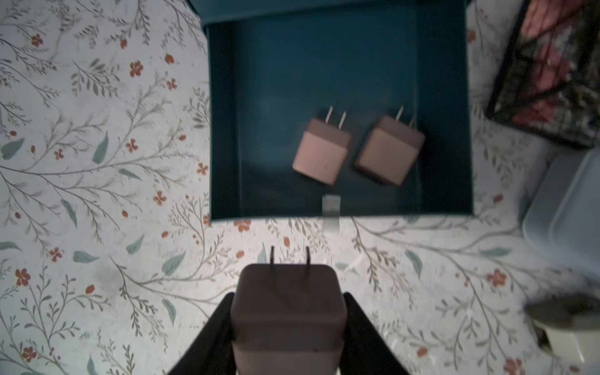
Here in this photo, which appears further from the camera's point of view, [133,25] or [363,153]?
[133,25]

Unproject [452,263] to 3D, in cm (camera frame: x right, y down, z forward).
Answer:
(14.9, 6.8, 19.5)

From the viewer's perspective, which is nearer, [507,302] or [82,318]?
[507,302]

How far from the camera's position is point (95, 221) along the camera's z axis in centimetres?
22.7

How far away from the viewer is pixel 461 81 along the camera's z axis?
0.147 metres

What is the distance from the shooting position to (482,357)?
7.51 inches

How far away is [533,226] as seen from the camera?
0.598ft

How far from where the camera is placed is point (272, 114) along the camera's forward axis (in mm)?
212

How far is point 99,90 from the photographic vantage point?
0.757ft

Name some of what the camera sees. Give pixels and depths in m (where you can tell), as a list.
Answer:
- peach pink plug (287, 289)
- bottom drawer (337, 65): 0.207 m

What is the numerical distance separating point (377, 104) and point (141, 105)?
247mm

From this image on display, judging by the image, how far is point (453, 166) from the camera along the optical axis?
0.160 m

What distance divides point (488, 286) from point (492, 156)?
0.111 m

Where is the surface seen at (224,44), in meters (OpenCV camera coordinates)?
(-0.061, -0.118, 0.191)

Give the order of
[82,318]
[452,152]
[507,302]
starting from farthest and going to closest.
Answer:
[82,318] > [507,302] > [452,152]

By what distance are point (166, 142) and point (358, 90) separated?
0.204 meters

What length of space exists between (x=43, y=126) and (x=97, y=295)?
187 mm

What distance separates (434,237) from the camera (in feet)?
0.647
